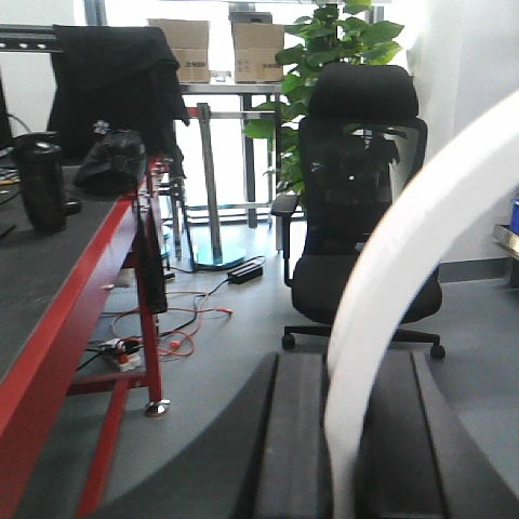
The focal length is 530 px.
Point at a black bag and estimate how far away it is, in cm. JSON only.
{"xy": [109, 162], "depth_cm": 136.2}
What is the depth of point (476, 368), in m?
1.959
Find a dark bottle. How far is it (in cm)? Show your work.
Position in the image: (42, 184)
Endpoints: (28, 134), (60, 230)
Size in pixels = √((60 − 28)² + (230 − 134)²) = 101 px
Real size ≈ 20.7 cm
Depth = focal length × real size ÷ size in pixels = 530 × 20.7 ÷ 101 = 108.6 cm
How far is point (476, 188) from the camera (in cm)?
7.7
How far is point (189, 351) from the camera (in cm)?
201.5
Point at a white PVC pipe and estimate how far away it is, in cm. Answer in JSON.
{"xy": [509, 129], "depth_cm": 7.4}
